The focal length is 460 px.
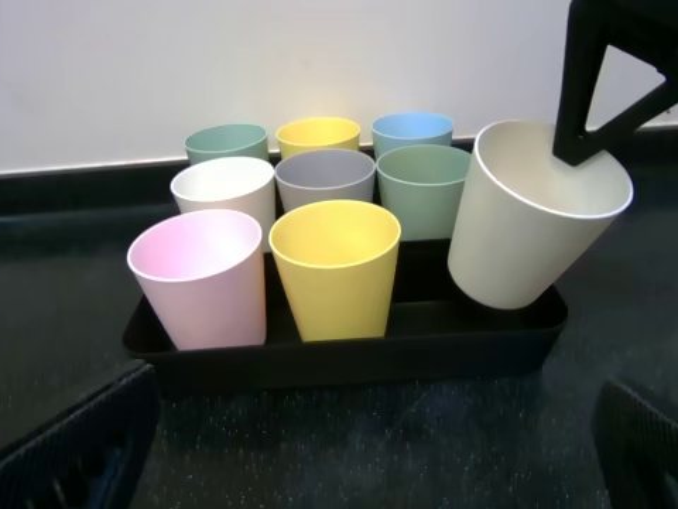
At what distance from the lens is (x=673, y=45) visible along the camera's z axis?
17.1 cm

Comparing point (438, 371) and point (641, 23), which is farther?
point (438, 371)

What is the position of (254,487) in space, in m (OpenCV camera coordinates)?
(-0.042, 0.115, 0.227)

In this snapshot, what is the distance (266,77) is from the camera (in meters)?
0.440

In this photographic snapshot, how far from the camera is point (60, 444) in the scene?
0.225 ft

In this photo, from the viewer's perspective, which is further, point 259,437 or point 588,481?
point 259,437

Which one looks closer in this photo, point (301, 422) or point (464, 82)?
point (301, 422)

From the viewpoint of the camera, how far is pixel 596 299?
328 millimetres

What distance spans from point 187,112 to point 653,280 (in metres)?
0.436

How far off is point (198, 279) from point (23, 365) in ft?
0.566

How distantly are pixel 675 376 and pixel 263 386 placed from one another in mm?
248

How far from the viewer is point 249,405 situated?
0.883 feet

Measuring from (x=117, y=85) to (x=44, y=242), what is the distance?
166 mm

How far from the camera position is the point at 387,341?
24.9cm

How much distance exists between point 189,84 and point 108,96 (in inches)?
3.14

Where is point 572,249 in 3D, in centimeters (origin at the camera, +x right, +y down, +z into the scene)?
(10.8, -0.2, 20.8)

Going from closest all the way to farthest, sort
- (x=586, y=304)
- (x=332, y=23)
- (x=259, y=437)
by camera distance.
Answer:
(x=259, y=437) → (x=586, y=304) → (x=332, y=23)

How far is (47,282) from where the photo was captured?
1.278ft

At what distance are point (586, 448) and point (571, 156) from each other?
0.151 metres

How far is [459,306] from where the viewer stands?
32.6cm

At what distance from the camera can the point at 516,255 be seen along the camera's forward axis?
21.4cm

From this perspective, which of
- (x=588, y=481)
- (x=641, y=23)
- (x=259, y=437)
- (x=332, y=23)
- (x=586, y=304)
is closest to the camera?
(x=641, y=23)

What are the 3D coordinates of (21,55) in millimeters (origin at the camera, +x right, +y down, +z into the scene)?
(-288, -180, 421)
